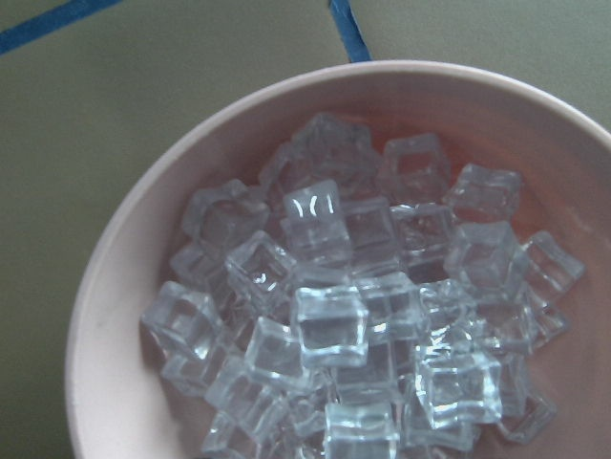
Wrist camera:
Say the depth of point (438,375). (Unit: inches) Leave out the unit.
6.1
Say the depth of point (436,180). (Unit: inches) Leave out the unit.
7.0
Say the depth of point (480,342). (Unit: inches) Leave out the unit.
6.6
Say the depth of point (512,389). (Unit: inches) Leave out the unit.
6.6
Say the depth of point (154,154). (Unit: inches) Leave out the unit.
8.9
Say the depth of point (168,134). (Unit: inches) Leave out the unit.
8.9
How far back from the lens is point (489,245) in inches? Leave out the unit.
6.5
